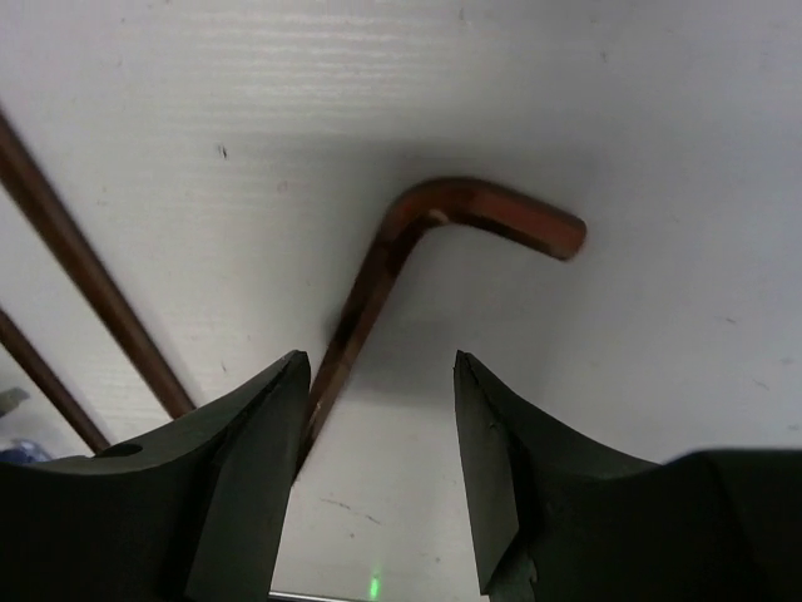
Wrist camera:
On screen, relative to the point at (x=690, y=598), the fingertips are higher.
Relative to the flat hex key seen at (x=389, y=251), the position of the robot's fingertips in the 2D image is lower.
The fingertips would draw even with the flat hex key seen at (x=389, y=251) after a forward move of 1.6 cm.
